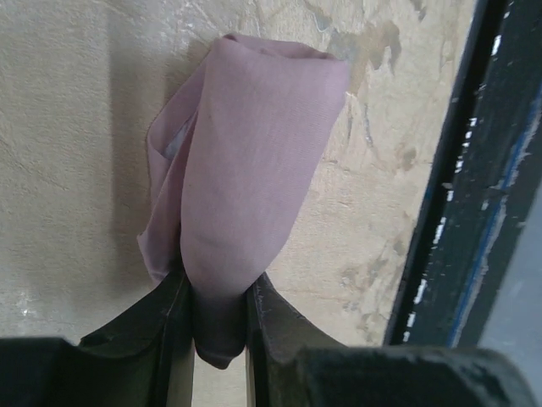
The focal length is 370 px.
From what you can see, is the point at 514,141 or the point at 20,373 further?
the point at 514,141

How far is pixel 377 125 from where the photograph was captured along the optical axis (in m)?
0.19

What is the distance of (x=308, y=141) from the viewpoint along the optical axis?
9.9 centimetres

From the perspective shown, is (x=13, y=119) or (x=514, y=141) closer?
(x=13, y=119)

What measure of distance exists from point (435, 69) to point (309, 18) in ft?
0.29

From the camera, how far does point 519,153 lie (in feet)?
0.88

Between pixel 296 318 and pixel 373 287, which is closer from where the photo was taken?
pixel 296 318

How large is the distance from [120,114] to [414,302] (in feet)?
0.77

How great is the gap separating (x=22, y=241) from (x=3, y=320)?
30mm

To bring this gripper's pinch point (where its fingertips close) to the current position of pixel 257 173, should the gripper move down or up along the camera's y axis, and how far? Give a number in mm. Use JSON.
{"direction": "up", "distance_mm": 33}

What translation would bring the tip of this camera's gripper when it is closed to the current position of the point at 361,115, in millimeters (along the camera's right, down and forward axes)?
(63, -68, 34)

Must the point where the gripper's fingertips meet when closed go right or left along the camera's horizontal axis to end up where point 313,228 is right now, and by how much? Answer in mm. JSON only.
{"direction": "right", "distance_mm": 41}

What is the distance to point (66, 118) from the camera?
0.11m

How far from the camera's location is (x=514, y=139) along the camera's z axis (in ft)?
0.85

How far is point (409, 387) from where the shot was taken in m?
0.03

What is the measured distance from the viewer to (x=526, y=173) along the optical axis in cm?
28.2

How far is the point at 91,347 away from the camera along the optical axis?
0.206ft

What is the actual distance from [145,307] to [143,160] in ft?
0.19

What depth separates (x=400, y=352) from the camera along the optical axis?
3.4cm

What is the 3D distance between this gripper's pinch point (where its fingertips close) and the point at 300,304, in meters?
0.07

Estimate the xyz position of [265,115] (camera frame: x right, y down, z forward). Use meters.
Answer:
(-0.002, -0.022, 0.092)

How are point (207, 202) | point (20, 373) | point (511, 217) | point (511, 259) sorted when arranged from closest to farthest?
1. point (20, 373)
2. point (207, 202)
3. point (511, 217)
4. point (511, 259)

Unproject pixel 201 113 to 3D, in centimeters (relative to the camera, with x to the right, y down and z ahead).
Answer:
(-1.9, -2.4, 9.5)

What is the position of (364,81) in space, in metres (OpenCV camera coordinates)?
(0.043, -0.057, 0.176)

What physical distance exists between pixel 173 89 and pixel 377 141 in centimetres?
11.2

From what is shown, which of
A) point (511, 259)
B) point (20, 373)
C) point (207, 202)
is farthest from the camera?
point (511, 259)

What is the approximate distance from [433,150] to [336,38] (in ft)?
0.33
